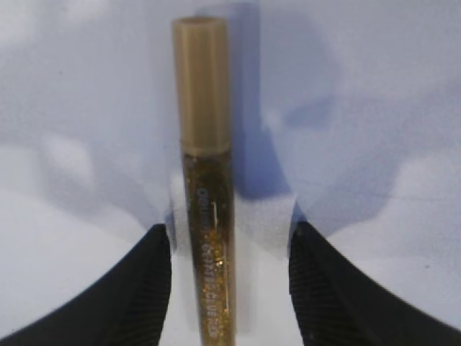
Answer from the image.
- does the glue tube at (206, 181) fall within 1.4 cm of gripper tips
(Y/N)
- N.
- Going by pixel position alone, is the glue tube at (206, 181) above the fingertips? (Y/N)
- Y.
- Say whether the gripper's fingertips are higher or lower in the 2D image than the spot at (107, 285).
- Higher.
